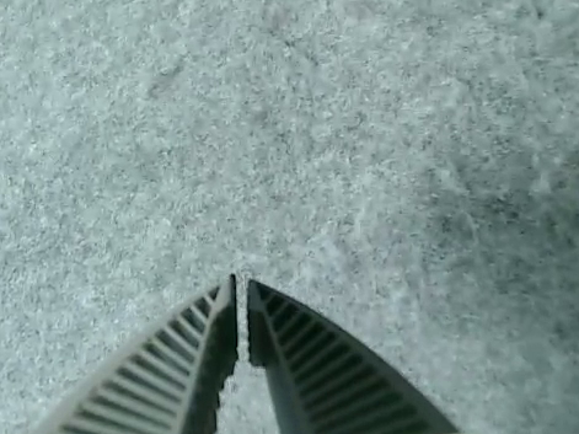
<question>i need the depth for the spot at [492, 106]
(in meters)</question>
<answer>0.202m.</answer>
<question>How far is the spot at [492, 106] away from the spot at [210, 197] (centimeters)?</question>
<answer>12.5cm.</answer>
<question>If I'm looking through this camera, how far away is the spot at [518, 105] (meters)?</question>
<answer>0.197m.</answer>
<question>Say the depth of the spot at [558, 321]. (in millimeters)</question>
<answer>179mm.</answer>
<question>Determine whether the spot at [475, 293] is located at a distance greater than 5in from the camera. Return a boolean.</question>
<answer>True</answer>
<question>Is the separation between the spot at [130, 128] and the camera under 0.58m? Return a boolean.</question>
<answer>True</answer>
